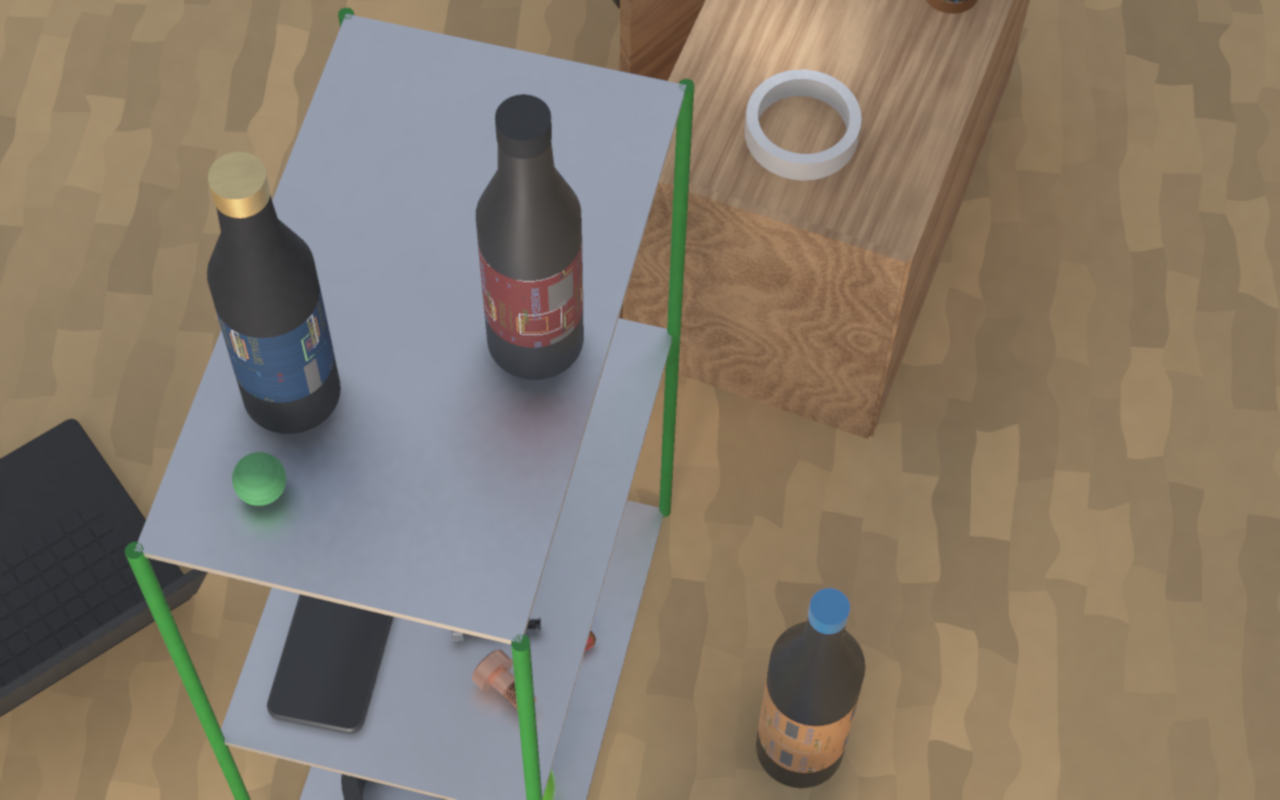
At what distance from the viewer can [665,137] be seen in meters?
1.472

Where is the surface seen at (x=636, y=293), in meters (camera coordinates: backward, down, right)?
(-2.028, -0.095, -0.003)

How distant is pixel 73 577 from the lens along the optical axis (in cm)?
200.6

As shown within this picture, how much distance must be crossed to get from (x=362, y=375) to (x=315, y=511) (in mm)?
95

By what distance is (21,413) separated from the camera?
2098 millimetres

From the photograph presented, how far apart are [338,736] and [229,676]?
0.394 m

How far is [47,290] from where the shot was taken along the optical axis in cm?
216.2

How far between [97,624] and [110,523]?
0.323ft

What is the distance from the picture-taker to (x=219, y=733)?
5.209 ft

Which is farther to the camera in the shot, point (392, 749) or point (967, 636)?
point (967, 636)

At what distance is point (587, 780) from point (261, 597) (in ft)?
1.108

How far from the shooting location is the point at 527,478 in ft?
4.436

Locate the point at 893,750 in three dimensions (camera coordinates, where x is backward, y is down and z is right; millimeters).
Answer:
(-1951, 302, 218)

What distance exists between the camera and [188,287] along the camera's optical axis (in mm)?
2165

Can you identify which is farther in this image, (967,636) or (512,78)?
(967,636)

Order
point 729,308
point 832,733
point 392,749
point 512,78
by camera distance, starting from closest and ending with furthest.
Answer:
point 512,78 → point 392,749 → point 832,733 → point 729,308

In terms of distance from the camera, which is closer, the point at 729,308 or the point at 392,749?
the point at 392,749

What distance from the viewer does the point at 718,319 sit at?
6.605ft

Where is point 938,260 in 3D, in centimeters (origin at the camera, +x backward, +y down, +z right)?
(-216.5, -13.3, 28.5)

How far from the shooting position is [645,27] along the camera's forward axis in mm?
2141

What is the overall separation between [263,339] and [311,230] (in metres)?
0.185

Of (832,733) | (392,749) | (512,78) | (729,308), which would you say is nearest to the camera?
(512,78)

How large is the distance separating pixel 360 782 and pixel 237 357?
69.3 cm
